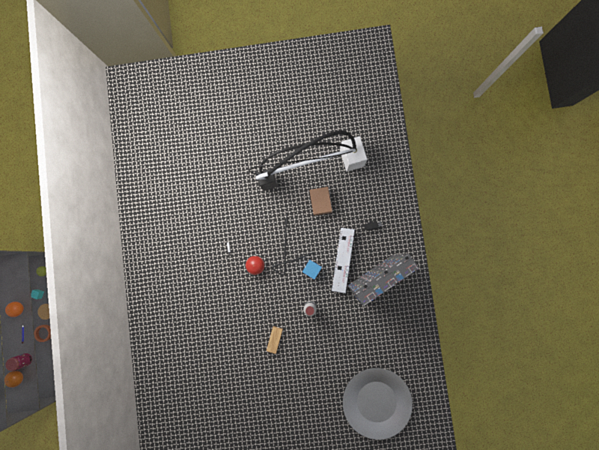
Give the depth of the block located at (311, 269) relative to the camera. Roughly is fine. Answer in a sentence.
That's 1.4 m.

what is distance of the point at (327, 124) to the camera
Roughly is fine. Answer in a sentence.
It's roughly 1.5 m from the lens.

farther from camera: the point at (460, 448) than the box located at (382, 277)?
yep

